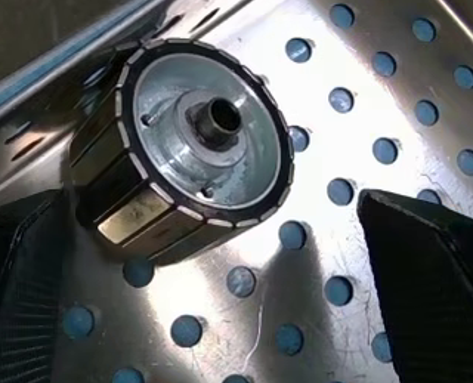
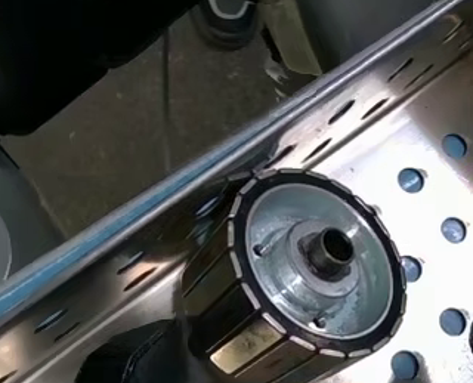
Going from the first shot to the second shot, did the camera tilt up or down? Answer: up
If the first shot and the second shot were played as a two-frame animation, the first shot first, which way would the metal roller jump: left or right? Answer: right
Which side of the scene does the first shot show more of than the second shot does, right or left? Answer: right
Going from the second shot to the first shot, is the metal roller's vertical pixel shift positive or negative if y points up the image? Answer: positive
